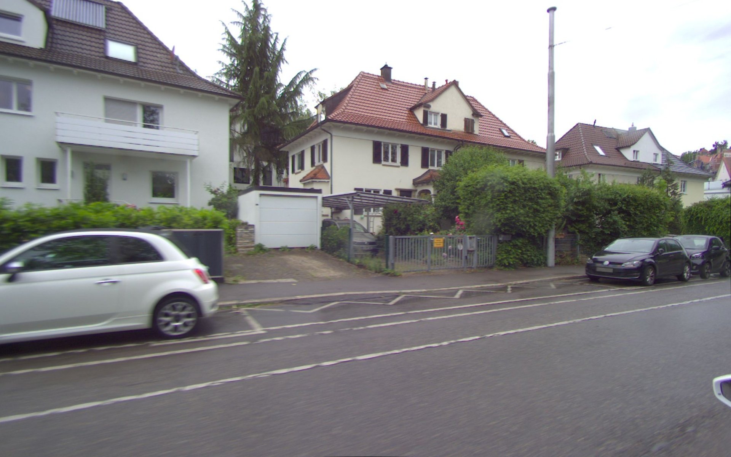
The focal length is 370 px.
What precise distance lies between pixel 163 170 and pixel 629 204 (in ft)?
70.3

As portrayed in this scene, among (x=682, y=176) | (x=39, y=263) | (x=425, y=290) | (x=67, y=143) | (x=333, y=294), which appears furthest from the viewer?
(x=682, y=176)

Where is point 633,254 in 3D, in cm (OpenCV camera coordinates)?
(820, 69, 1159)

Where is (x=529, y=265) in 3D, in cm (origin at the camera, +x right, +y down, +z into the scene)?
(610, 125, 1418)

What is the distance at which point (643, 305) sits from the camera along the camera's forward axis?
316 inches

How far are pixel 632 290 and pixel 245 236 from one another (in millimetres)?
12182

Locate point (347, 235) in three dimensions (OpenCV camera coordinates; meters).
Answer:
(-0.78, 0.15, 13.67)

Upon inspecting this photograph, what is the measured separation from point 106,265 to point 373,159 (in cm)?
1864

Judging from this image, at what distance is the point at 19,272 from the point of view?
14.7 feet

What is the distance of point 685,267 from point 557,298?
316 inches

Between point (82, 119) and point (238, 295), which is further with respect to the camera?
point (82, 119)

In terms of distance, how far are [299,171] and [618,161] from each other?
28871 millimetres

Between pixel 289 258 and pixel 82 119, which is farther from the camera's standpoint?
pixel 82 119

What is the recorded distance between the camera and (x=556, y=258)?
1566 cm

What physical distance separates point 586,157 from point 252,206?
3018 centimetres

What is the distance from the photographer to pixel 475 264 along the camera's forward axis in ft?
46.7

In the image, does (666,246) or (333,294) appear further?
(666,246)

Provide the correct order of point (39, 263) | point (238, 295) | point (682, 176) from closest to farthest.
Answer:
point (39, 263) < point (238, 295) < point (682, 176)

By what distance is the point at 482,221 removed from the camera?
13917mm

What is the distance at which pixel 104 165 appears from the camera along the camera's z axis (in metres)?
15.8

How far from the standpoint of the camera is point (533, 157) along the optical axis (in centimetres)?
2990

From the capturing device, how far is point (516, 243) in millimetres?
14383

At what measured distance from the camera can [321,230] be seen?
15613mm
